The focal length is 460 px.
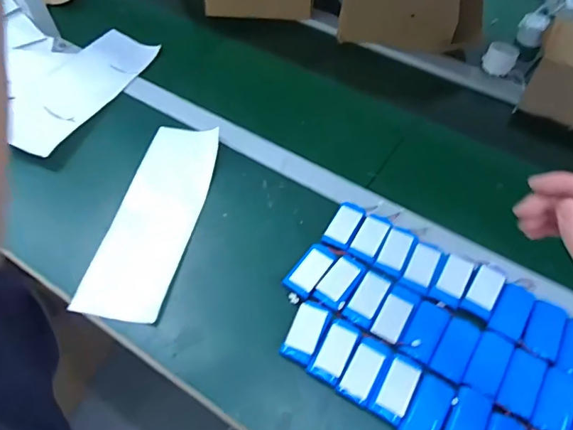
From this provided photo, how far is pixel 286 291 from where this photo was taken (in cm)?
55.9

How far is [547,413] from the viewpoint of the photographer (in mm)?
459

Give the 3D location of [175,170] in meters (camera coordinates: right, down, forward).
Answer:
(-0.160, -0.065, 0.671)

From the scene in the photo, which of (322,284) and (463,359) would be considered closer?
(463,359)

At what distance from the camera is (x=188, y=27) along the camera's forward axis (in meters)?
0.861

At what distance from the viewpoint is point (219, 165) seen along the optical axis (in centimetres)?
66.8

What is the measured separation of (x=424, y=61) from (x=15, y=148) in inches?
25.55

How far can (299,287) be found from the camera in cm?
54.7

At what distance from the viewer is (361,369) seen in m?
0.492

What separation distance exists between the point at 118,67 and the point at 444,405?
2.360 ft

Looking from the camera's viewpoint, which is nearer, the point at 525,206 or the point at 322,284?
the point at 525,206

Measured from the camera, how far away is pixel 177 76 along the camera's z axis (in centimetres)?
79.9

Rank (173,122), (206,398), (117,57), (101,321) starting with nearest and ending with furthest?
(206,398) → (101,321) → (173,122) → (117,57)

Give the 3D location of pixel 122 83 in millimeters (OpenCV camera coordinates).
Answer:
(-275, -221, 783)

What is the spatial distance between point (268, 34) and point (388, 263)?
56.0cm

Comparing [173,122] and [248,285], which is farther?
[173,122]

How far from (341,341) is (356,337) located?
0.016 metres

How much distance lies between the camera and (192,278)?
586 millimetres

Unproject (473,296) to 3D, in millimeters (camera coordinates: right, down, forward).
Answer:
(219, 96, 526)

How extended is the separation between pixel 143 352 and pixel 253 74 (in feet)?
1.573

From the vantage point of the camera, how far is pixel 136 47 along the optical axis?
2.720 feet

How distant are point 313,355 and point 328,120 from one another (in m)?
0.393

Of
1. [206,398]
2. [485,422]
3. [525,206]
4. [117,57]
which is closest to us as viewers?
[525,206]
